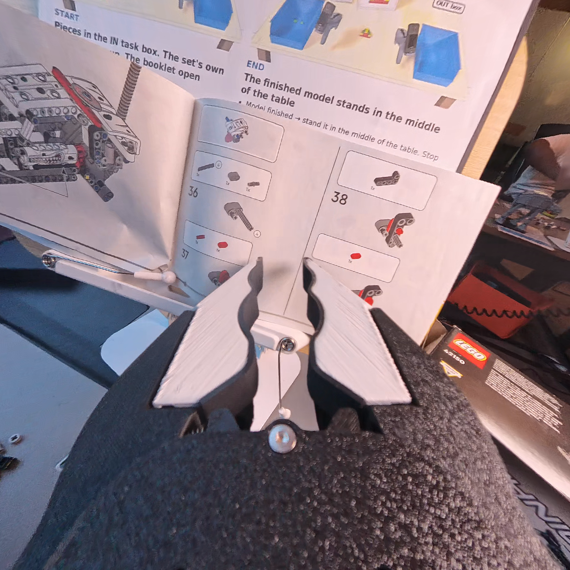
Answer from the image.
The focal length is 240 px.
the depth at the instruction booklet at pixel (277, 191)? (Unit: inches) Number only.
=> 6.0
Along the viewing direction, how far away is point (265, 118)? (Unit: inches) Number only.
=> 5.7
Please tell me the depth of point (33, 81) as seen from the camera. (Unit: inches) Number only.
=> 5.3
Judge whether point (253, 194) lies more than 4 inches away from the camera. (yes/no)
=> yes
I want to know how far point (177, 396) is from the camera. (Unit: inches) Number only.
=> 2.5
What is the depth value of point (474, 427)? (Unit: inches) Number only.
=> 2.3
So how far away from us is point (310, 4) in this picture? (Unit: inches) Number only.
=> 5.3
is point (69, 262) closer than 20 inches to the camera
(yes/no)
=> yes
